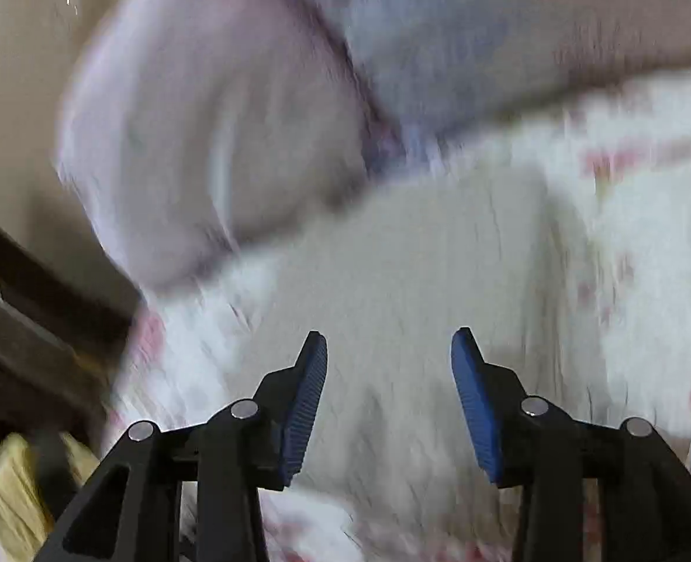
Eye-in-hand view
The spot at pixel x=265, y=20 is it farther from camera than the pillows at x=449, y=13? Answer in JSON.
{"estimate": true}
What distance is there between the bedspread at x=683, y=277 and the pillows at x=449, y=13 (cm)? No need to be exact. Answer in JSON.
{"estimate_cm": 23}
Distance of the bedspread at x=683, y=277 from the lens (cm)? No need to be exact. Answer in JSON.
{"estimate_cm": 12}
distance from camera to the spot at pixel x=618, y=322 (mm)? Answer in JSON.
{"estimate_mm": 141}
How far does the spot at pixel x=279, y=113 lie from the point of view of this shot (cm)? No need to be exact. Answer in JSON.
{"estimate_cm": 29}
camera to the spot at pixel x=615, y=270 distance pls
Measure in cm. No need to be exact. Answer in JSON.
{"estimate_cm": 15}
